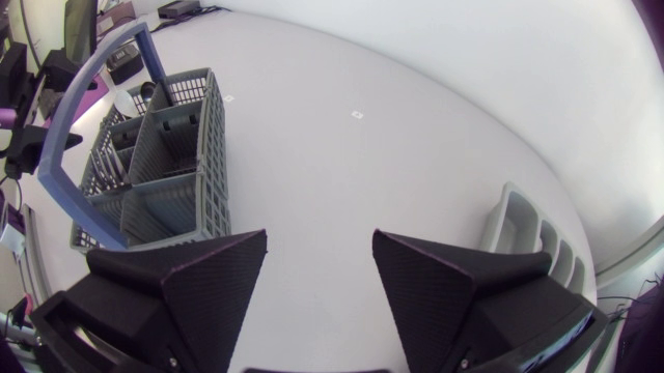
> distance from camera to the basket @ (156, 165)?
21.7 cm.
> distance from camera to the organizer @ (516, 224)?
28.2 cm.
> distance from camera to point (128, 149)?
18.2 cm.
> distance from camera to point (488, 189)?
33.4 cm.
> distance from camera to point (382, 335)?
20.8 cm.
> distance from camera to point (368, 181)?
32.0 cm.
